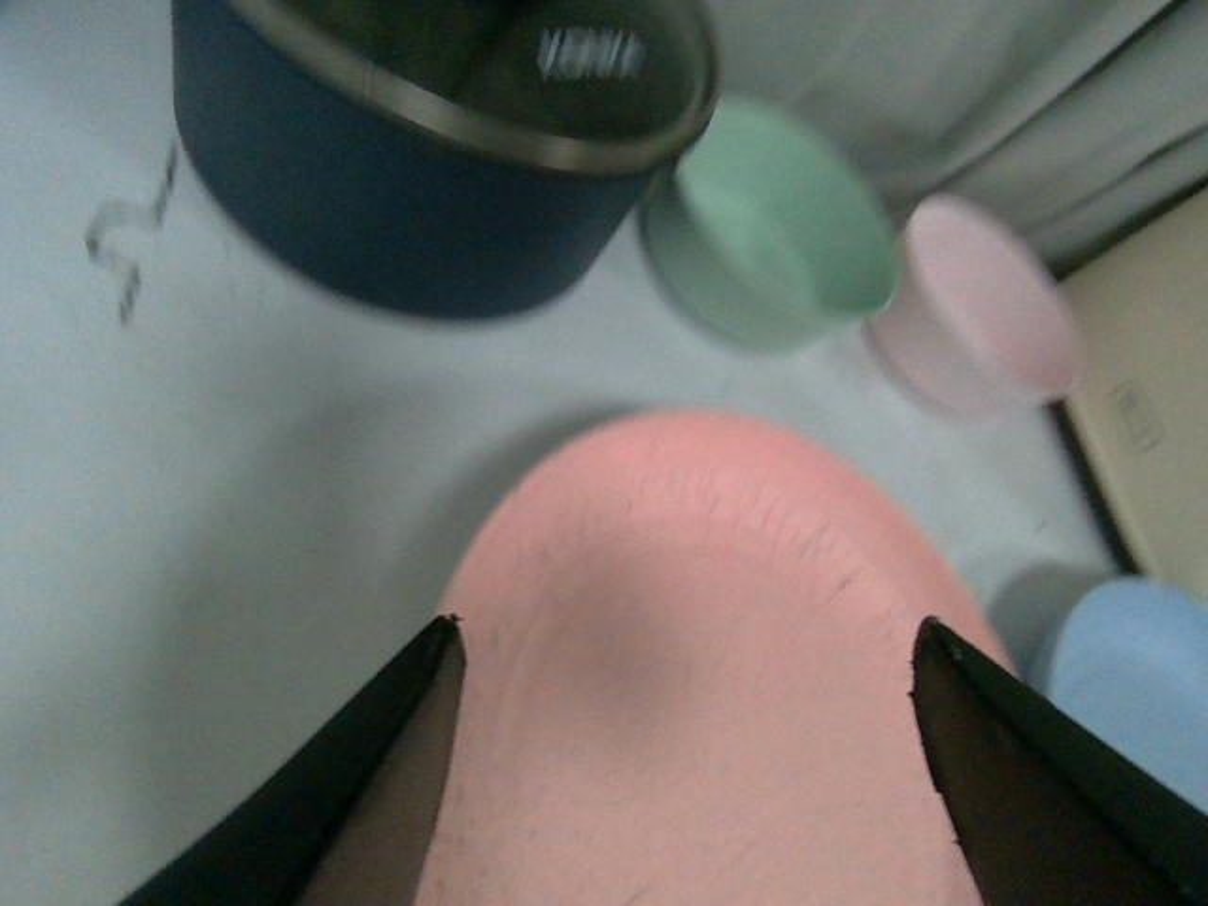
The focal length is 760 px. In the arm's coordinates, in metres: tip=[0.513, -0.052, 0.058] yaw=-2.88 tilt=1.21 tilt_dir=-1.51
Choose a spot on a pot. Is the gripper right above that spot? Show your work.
Pot: pixel (425, 170)
Where the gripper would land: (408, 801)
Gap right in the image ~ -0.041 m (measured in the arm's xy plane; from this camera angle, the point appears right of the landing spot)
Gap up in the image ~ 0.131 m
Image right, in the arm's axes = (cos(yaw), sin(yaw)) = (cos(-2.88), sin(-2.88)) = (-0.966, -0.259)
Image up, in the arm's axes = (-sin(yaw), cos(yaw)) = (0.259, -0.966)
Move = gap right * image right + gap up * image up = -0.041 * (-0.966, -0.259) + 0.131 * (0.259, -0.966) = (0.074, -0.116) m
Goal = tip + move = (0.513, -0.052) + (0.074, -0.116) = (0.587, -0.168) m
Length of the move = sqrt(0.074**2 + (-0.116)**2) = 0.138 m
Lined up (within 0.02 m)? 0.138 >= 0.02, so no
